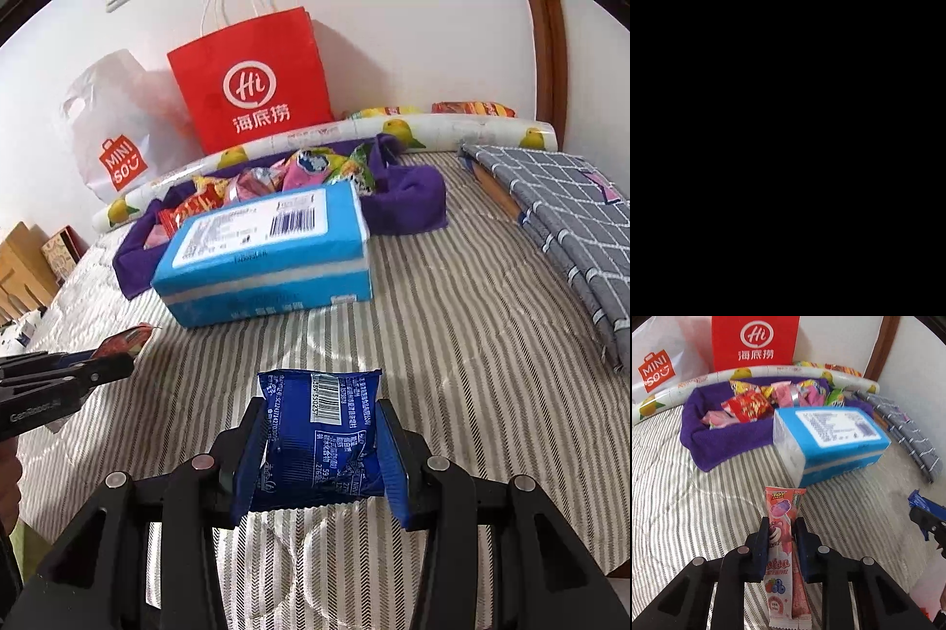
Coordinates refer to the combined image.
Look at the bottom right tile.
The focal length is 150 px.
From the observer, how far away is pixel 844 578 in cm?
5.3

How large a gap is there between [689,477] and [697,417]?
0.102m

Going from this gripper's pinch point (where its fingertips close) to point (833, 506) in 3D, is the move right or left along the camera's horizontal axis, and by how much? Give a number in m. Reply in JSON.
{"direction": "right", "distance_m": 0.059}

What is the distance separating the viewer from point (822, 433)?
0.154m

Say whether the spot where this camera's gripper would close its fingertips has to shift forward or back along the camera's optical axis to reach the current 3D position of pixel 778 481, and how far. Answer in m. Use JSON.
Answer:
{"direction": "forward", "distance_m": 0.053}

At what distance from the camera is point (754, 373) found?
29.7 centimetres

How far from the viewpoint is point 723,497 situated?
0.157m

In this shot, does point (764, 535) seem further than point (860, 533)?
No

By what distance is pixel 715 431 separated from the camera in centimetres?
16.7

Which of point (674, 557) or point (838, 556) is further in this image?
point (674, 557)

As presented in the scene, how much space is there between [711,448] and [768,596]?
0.568 ft

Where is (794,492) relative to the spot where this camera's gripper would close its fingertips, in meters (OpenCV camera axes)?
(0.011, -0.027, 0.003)

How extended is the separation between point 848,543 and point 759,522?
10.3cm

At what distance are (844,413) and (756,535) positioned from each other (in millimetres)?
195

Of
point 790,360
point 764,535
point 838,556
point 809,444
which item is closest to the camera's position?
point 838,556

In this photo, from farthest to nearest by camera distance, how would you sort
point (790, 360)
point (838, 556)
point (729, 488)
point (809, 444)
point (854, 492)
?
point (790, 360) > point (854, 492) > point (729, 488) > point (809, 444) > point (838, 556)

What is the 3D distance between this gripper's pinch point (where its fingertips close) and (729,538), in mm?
58

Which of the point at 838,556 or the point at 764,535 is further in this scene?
the point at 764,535

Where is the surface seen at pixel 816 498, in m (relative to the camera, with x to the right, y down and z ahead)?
(0.032, 0.031, 0.173)

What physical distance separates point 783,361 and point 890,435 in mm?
358

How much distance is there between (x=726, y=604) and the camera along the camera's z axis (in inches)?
1.44

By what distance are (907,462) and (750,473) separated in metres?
0.334

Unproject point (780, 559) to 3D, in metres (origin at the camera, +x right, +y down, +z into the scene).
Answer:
(-0.005, 0.056, 0.086)

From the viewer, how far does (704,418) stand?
203mm

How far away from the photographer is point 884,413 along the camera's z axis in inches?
12.54

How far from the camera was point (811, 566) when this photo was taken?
68 mm

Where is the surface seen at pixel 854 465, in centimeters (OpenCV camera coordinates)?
(9.1, -1.1, 19.3)
